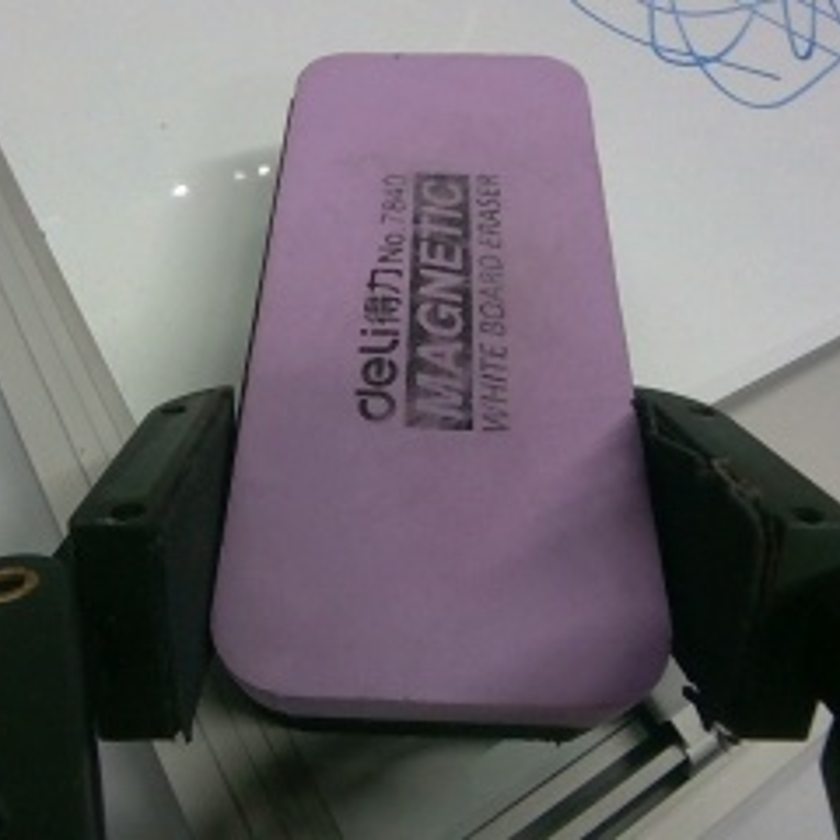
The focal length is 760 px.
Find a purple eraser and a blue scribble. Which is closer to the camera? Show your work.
Purple eraser: pixel (442, 593), depth: about 8.1 cm
Blue scribble: pixel (768, 47), depth: about 21.6 cm
Depths: 8.1 < 21.6
Answer: purple eraser
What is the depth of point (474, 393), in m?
0.092
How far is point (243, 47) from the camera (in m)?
0.177
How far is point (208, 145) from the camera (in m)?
0.161
